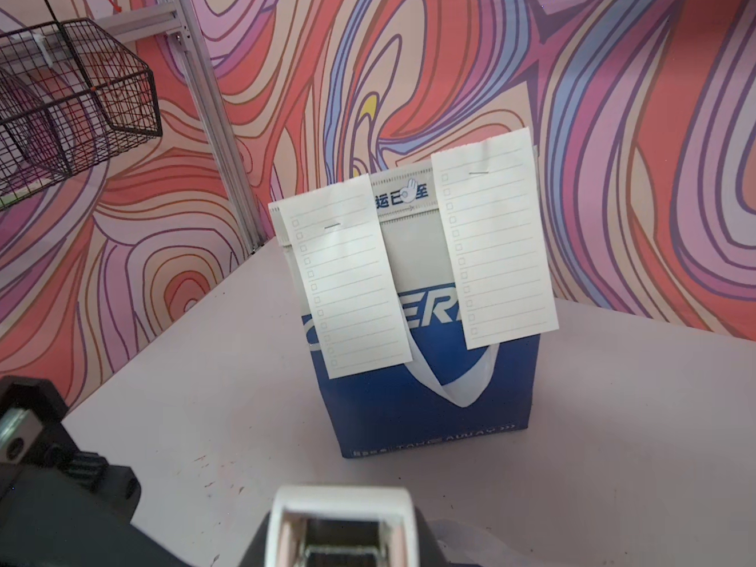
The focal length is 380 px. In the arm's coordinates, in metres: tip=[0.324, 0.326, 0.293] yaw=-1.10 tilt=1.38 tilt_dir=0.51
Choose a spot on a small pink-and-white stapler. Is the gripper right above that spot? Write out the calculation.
Small pink-and-white stapler: pixel (337, 506)
Going straight down, the gripper lands: below the image
Offset right in the image: about 0.003 m
Offset up in the image: about -0.008 m (measured parallel to the ground, though from here the point appears above the landing spot)
Image right, in the arm's axes = (cos(yaw), sin(yaw)) = (cos(-1.10), sin(-1.10)) = (0.454, -0.891)
Image up, in the arm's axes = (-sin(yaw), cos(yaw)) = (0.891, 0.454)
Move = offset right * image right + offset up * image up = 0.003 * (0.454, -0.891) + (-0.008) * (0.891, 0.454) = (-0.006, -0.006) m
Goal = tip + move = (0.324, 0.326) + (-0.006, -0.006) = (0.318, 0.320) m
Length of the move = sqrt((-0.006)^2 + (-0.006)^2) = 0.008 m
Lined up (within 0.02 m)? 0.008 < 0.02, so yes
